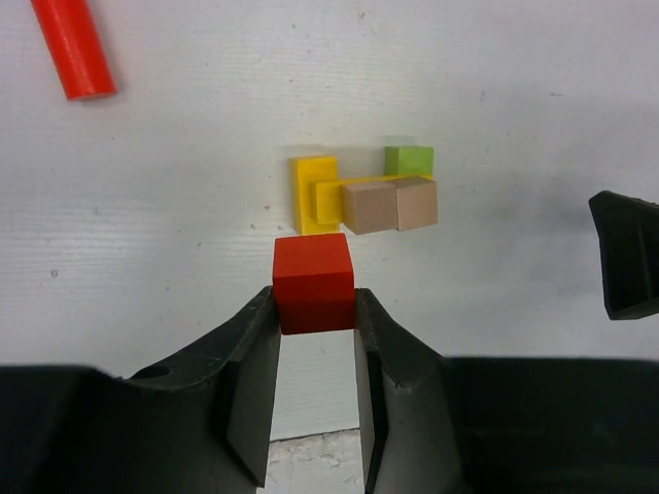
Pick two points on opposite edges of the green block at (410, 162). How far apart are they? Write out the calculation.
Real span ≈ 3.3 cm
Edge pixels: (384, 162), (434, 162)
Span in pixels = 434 − 384 = 50 px
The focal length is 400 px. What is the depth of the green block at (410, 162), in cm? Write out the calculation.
Depth = focal length × real span / span in pixels = 400 × 3.3 / 50 = 26.4 cm
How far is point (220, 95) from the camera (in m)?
0.24
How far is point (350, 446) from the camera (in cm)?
33.4
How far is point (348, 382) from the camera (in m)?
0.32
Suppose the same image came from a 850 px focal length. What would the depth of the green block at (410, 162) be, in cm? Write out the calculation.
Depth = focal length × real span / span in pixels = 850 × 3.3 / 50 = 56.1 cm
